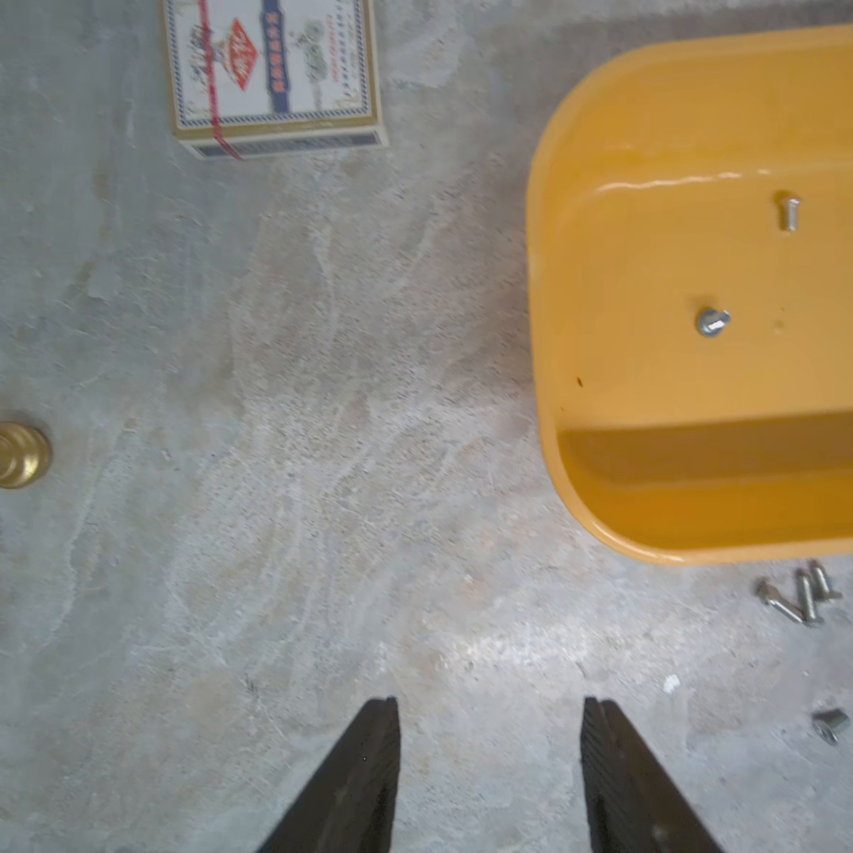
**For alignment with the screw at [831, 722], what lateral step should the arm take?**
Approximately 0.167 metres to the right.

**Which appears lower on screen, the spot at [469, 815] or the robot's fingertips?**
In the image, the spot at [469, 815] appears lower than the robot's fingertips.

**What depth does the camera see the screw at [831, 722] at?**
Somewhere near 0.238 metres.

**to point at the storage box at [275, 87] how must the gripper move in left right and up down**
0.090 metres to the left and 0.121 metres up, roughly.

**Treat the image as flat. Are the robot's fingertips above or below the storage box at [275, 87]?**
In the image, the robot's fingertips are below the storage box at [275, 87].

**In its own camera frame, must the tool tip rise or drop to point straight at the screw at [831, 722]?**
Go down.

